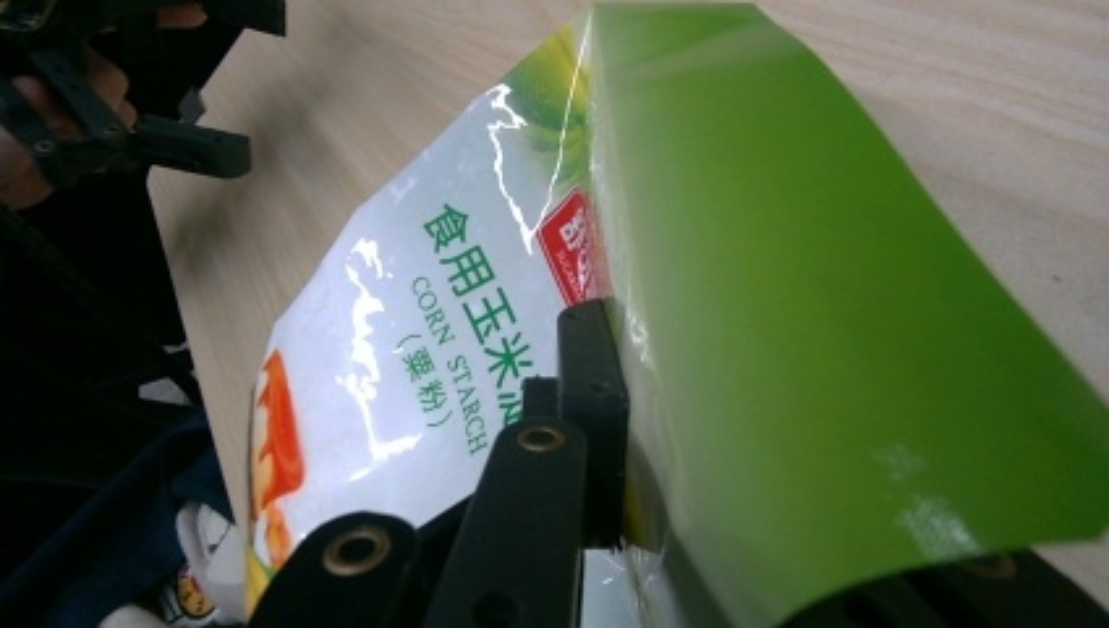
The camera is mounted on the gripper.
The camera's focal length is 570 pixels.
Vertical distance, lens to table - 14.5cm.
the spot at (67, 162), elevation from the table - 9.1cm.
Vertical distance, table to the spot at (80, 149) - 9.0cm.
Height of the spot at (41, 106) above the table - 10.3cm.
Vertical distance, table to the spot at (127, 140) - 7.9cm.
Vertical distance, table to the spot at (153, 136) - 7.1cm.
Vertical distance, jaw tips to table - 5.0cm.
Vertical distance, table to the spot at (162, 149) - 6.7cm.
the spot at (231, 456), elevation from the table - 0.0cm.
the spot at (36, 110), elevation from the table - 10.3cm.
